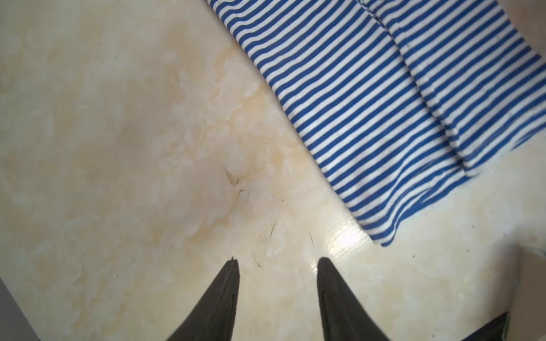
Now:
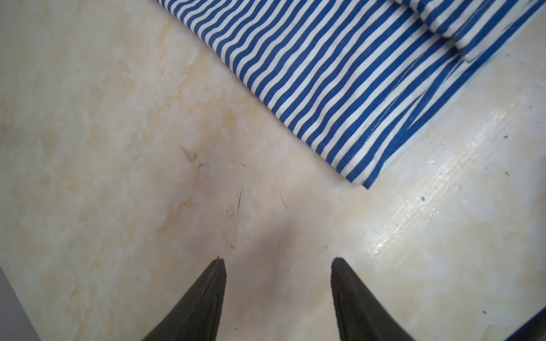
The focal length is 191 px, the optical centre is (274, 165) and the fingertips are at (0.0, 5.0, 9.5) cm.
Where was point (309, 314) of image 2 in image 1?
[314, 325]
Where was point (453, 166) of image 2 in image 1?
[438, 238]
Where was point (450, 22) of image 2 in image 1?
[464, 147]
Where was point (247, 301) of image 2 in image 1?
[264, 309]
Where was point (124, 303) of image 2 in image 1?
[139, 298]
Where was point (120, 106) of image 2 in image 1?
[162, 111]
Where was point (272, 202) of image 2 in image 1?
[301, 235]
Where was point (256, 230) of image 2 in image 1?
[283, 255]
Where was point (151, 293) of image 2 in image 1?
[171, 293]
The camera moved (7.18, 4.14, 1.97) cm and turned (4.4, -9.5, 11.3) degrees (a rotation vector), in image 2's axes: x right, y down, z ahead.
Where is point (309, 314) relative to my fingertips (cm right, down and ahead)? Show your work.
Same point in image 1: (314, 325)
Lens distortion: small
With the camera's turn undone = (314, 325) rotated by (-4.4, 9.5, -11.3) degrees = (390, 348)
Parallax in x = 390 − 309 = 81 px
Pixels from centre = 390 − 274 = 116 px
Depth = (focal length × move right − pixels from centre × move ahead) ÷ parallax = (191 × 7.18 − 116 × 1.97) ÷ 81 = (1371.38 − 228.52) ÷ 81 = 1142.86 ÷ 81 = 14.1 cm
Right of the camera ≈ 2.6 cm
Down from the camera ≈ 10.4 cm
From the fingertips = (right, down, depth) − fingertips = (2.6, 10.4, 14.1) − (0.0, 5.0, 9.5) = (2.6, 5.4, 4.6) cm
If I closed now, would that point be between the fingertips? no
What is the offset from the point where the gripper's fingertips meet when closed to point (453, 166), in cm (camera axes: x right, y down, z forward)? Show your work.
Same point in image 1: (438, 238)
Lens distortion: small
With the camera's turn undone = (438, 238) rotated by (-4.4, 9.5, -11.3) degrees = (526, 226)
Parallax in x = 526 − 453 = 73 px
Pixels from centre = 526 − 274 = 252 px
Depth = (focal length × move right − pixels from centre × move ahead) ÷ parallax = (191 × 7.18 − 252 × 1.97) ÷ 73 = (1371.38 − 496.44) ÷ 73 = 874.94 ÷ 73 = 12.0 cm
Right of the camera = (x − centre x) × depth ÷ focal length = (453 − 274) × 12.0 ÷ 191 = 11.2 cm
Down from the camera = (y − centre y) × depth ÷ focal length = (166 − 165) × 12.0 ÷ 191 = 0.1 cm
From the fingertips = (right, down, depth) − fingertips = (11.2, 0.1, 12.0) − (0.0, 5.0, 9.5) = (11.2, -4.9, 2.5) cm
If I closed now, would that point be between the fingertips? no
